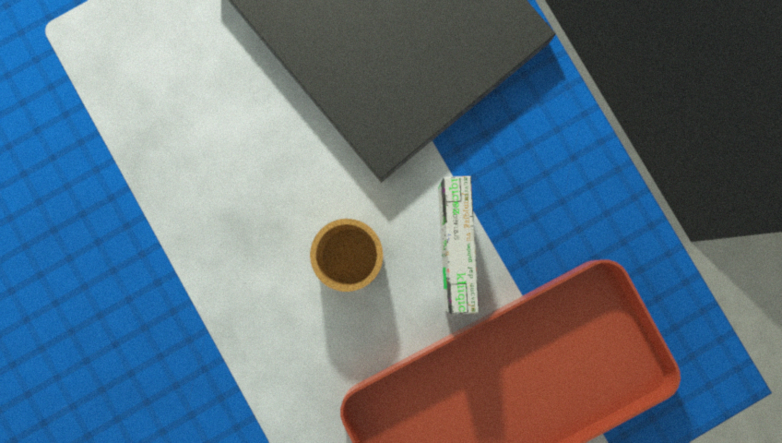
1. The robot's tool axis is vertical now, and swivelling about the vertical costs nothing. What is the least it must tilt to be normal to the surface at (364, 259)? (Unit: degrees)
0
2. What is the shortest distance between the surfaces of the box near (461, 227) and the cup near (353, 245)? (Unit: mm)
47
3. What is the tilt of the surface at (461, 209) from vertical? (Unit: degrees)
90
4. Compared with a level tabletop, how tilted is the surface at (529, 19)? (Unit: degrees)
0
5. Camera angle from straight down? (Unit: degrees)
4
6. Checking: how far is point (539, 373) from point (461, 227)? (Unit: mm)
146
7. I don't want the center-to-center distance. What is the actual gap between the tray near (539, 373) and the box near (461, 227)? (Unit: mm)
11
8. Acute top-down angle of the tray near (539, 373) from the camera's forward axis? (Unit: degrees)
63
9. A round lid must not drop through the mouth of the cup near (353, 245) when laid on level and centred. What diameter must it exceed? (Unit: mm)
46
